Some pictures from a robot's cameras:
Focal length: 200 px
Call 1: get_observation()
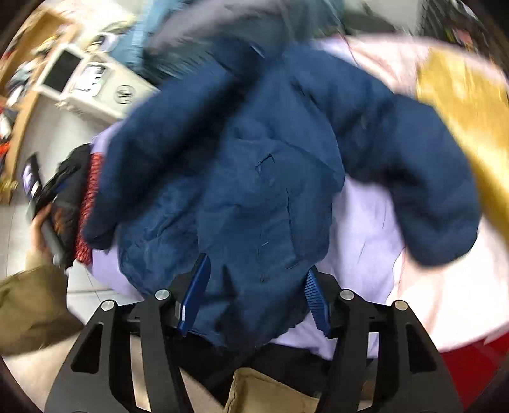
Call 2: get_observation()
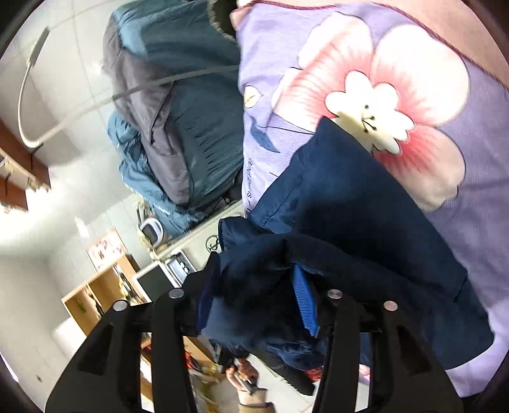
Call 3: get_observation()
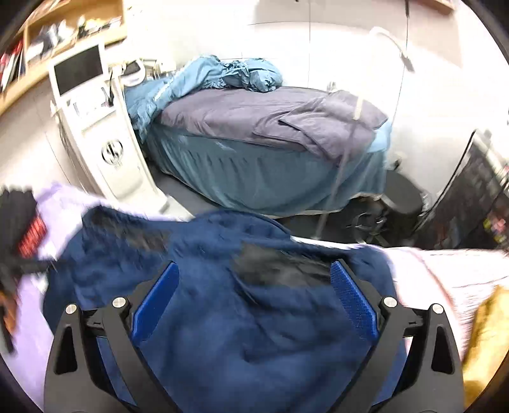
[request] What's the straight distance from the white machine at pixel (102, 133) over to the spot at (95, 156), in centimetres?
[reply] About 13.0 centimetres
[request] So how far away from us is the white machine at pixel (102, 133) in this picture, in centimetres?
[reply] About 75.5 centimetres
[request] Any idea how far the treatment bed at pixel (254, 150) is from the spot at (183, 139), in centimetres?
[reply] About 54.8 centimetres
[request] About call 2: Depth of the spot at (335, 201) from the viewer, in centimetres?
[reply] About 12.4 centimetres
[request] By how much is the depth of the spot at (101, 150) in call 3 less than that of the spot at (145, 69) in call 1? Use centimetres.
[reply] 28.0 centimetres
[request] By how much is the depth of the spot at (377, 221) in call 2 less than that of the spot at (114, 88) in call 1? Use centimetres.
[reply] 74.2 centimetres
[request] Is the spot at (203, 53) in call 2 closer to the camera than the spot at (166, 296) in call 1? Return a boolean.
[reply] False
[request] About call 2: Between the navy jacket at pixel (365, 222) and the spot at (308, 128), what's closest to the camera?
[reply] The navy jacket at pixel (365, 222)
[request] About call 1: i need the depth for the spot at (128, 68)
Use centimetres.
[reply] About 93.4 centimetres
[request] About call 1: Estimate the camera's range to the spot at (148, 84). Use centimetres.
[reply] About 105.7 centimetres
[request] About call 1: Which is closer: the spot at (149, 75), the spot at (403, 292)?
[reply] The spot at (403, 292)
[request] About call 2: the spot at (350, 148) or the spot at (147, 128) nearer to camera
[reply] The spot at (350, 148)
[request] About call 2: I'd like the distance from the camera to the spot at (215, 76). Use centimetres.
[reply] About 52.0 centimetres
